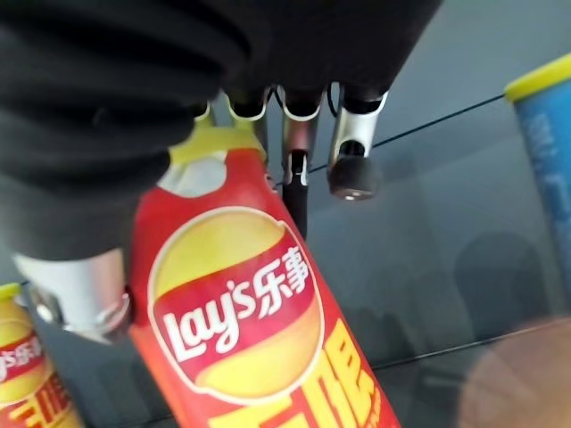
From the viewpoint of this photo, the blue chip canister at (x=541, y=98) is 108 millimetres away.
